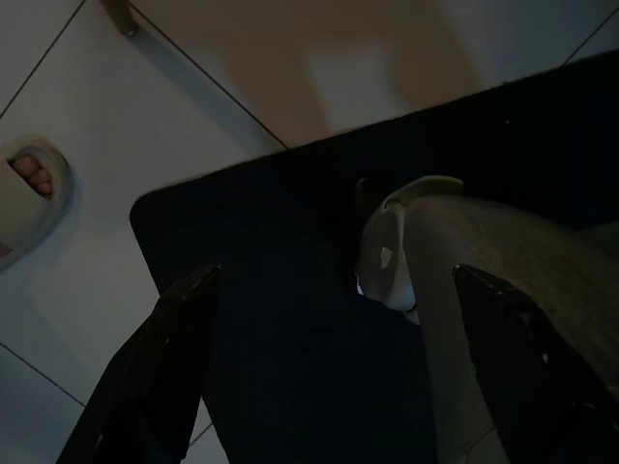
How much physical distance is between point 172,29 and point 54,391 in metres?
0.614

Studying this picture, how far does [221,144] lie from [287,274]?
22.9 cm

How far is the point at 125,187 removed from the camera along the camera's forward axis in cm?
58.9

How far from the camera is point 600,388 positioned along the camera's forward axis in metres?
0.066

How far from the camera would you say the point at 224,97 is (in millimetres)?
581

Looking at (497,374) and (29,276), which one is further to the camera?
(29,276)

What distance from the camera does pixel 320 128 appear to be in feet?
1.933

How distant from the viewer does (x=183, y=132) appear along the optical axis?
0.587 m

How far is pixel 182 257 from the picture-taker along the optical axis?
24.06 inches

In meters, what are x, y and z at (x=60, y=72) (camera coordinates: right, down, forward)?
(-0.363, -0.237, 0.553)

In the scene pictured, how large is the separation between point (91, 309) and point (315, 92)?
19.61 inches

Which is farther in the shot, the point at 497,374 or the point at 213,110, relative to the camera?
the point at 213,110

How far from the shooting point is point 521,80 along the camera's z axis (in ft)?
1.960

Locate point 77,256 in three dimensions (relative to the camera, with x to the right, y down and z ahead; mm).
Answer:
(-367, 34, 605)

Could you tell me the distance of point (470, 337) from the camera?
10.4cm

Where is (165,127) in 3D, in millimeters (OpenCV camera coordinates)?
(-219, -164, 583)

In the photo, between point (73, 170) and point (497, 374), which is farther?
point (73, 170)

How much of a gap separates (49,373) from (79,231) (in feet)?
0.823

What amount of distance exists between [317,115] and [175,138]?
220mm

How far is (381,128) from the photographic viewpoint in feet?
1.946
